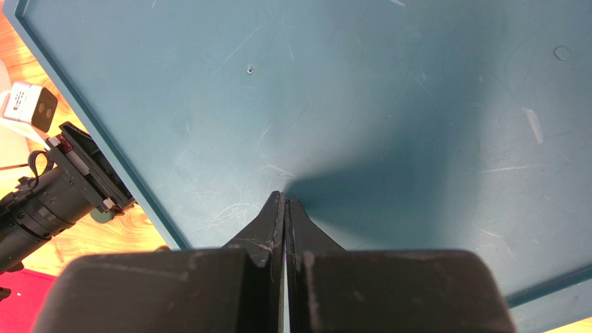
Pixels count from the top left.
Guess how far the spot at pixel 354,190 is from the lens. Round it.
Looks like 0.15 m.

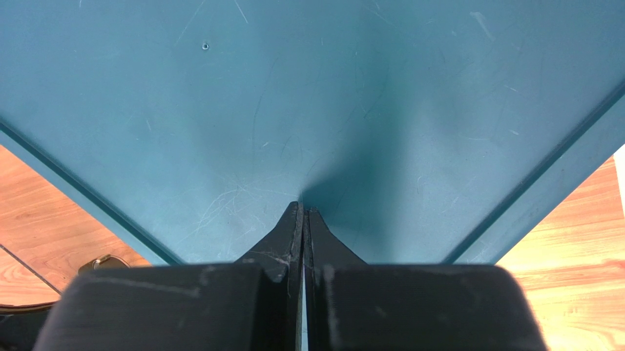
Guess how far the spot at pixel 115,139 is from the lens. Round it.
Looks like 0.17 m.

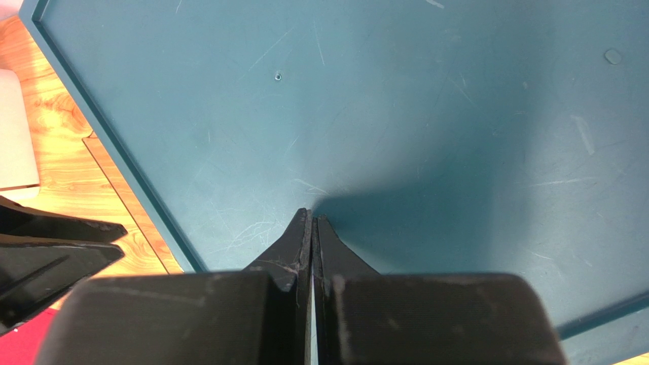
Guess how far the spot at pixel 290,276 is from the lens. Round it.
Looks like 0.08 m.

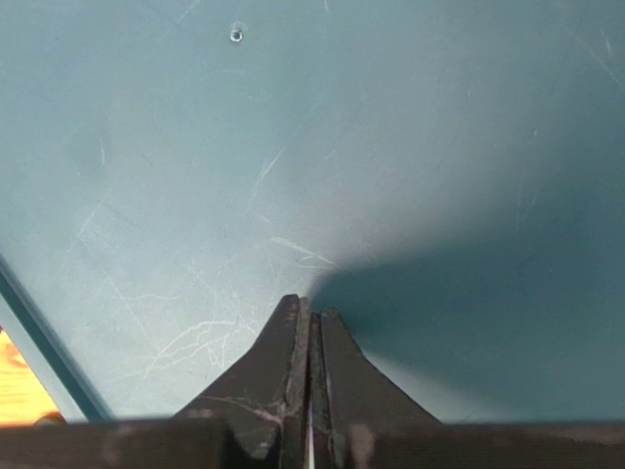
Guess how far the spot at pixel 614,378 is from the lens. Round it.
Looks like 0.13 m.

